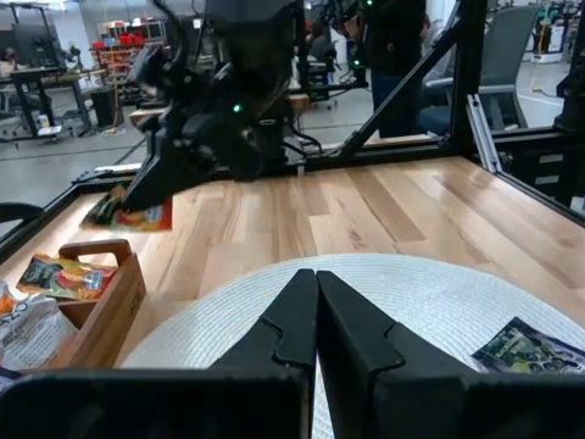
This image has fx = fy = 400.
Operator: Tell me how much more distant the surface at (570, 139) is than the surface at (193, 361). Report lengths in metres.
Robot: 0.477 m.
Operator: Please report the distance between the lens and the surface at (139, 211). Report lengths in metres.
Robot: 0.349 m.
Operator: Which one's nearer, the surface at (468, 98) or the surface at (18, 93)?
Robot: The surface at (468, 98).
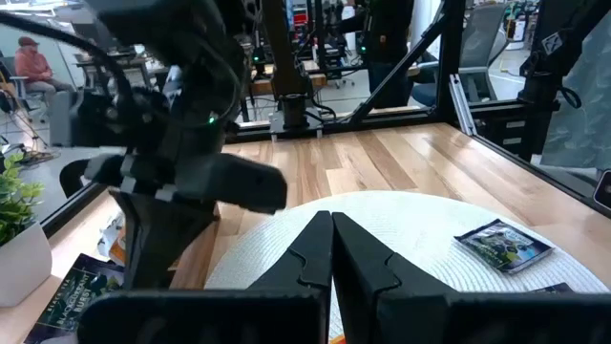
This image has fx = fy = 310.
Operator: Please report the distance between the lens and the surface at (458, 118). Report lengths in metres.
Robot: 0.676 m.
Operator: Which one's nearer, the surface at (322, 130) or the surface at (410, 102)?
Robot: The surface at (322, 130).
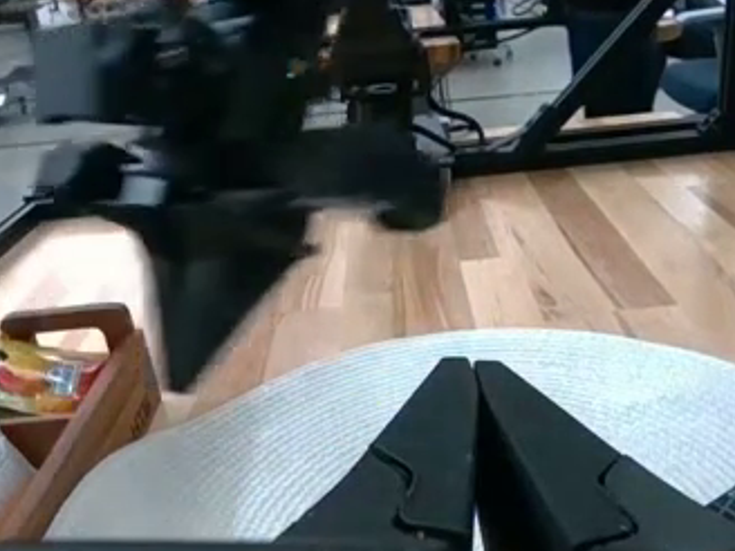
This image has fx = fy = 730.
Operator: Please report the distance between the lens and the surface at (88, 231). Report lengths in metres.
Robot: 0.741 m.
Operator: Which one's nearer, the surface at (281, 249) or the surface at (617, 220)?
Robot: The surface at (281, 249).
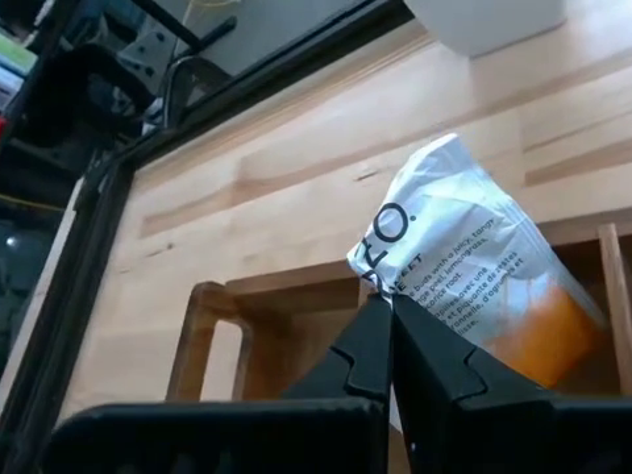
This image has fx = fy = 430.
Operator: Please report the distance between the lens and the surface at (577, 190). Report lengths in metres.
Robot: 0.158 m.
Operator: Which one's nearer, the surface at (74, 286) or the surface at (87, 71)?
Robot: The surface at (74, 286).
